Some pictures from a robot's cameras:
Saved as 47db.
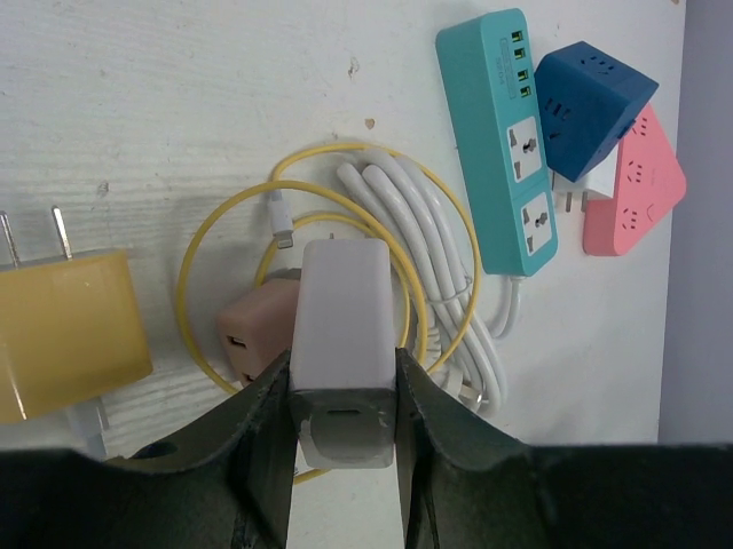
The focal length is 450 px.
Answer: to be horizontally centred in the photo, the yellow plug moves right.
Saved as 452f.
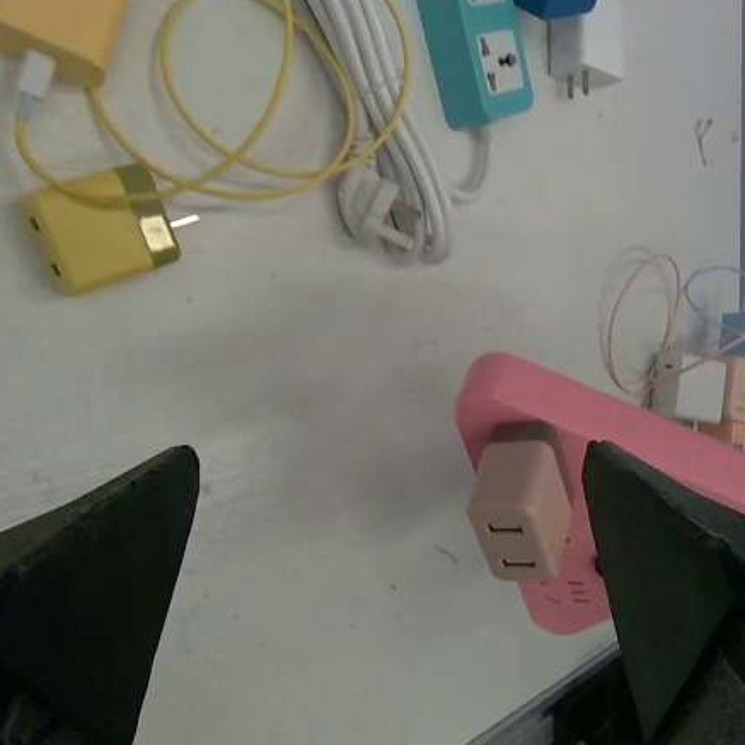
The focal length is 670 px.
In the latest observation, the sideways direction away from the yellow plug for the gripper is right.
